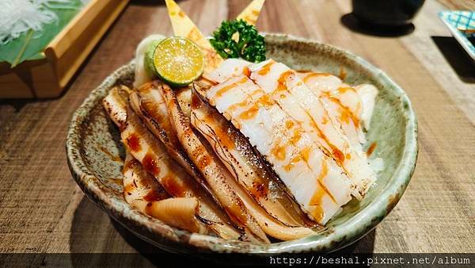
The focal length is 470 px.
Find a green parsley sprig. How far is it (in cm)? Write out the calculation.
Location: (239, 41)
Endpoints: (213, 32), (264, 50)
Size in the image = sqrt((264 - 213)^2 + (50 - 32)^2) = 54 px
Real size: about 3.3 cm
Distance = focal length * real size / size in the image = 470 * 3.3 / 54 = 28.7 cm
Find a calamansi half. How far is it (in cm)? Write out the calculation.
Location: (178, 61)
Endpoints: (155, 48), (202, 73)
Size in the image = sqrt((202 - 155)^2 + (73 - 48)^2) = 53 px
Real size: about 2.8 cm
Distance = focal length * real size / size in the image = 470 * 2.8 / 53 = 24.8 cm
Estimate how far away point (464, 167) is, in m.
0.27
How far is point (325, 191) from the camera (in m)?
0.20
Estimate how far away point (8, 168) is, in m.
0.27
